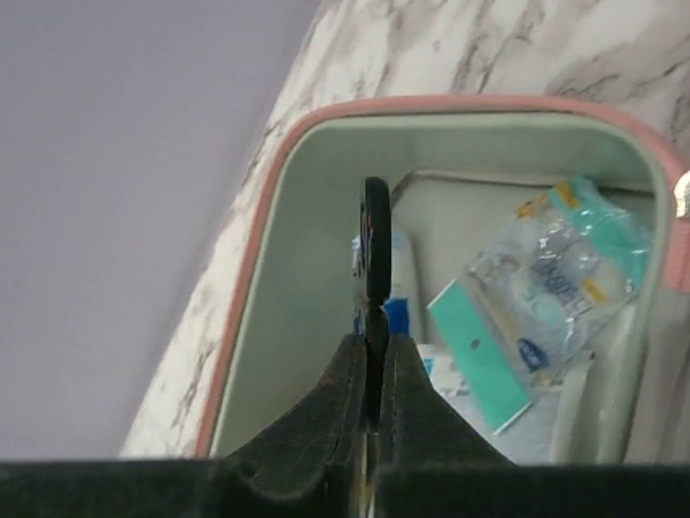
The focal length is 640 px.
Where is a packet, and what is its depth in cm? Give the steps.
Pixel: (564, 265)
Edge pixels: (464, 375), (619, 208)
Size in the image = √((619 - 464)² + (375 - 208)²) = 228 px
Physical size ≈ 9.0 cm
Depth = focal length · physical size / size in the image = 640 · 9.0 / 228 = 25.3 cm
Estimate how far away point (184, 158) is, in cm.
53.4
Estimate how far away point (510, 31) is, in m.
0.33
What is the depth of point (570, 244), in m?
0.24
